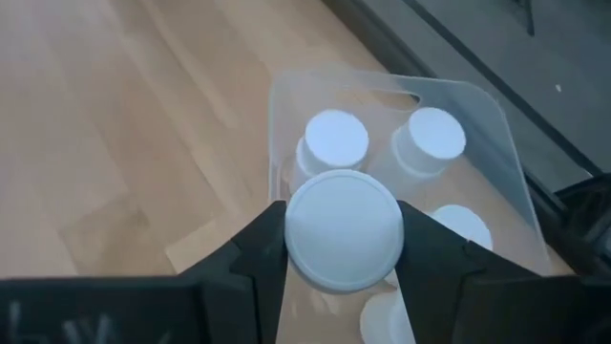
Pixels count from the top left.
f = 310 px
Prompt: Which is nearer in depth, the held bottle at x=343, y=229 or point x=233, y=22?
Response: The held bottle at x=343, y=229.

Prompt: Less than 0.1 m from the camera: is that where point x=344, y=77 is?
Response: No.

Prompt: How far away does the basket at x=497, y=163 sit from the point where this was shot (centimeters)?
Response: About 25.4 cm.

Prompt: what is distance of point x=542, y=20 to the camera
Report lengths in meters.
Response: About 1.853 m.

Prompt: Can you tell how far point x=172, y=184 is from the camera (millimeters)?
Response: About 218 mm.

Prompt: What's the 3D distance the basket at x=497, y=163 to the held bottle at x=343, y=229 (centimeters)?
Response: About 22.4 cm.

